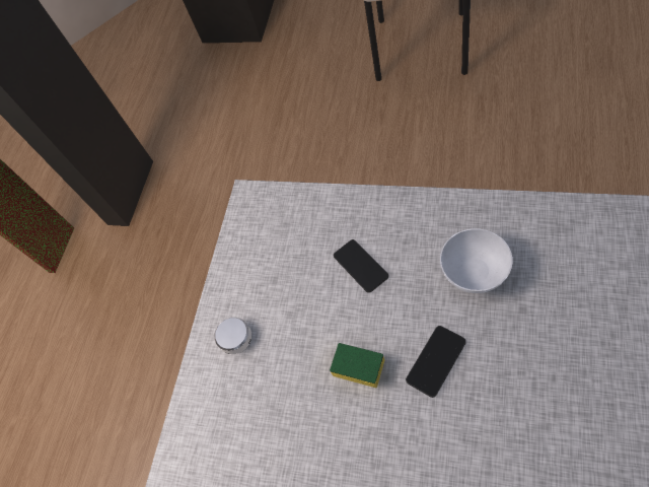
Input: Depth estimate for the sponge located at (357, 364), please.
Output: about 1.30 m
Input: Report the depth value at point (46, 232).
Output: about 2.39 m
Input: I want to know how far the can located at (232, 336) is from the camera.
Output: about 1.39 m
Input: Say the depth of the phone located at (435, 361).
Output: about 1.30 m
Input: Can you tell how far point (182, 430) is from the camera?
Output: about 1.34 m
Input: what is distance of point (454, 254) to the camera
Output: about 1.41 m
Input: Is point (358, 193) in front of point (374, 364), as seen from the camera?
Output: no
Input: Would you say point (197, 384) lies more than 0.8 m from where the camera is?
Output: yes
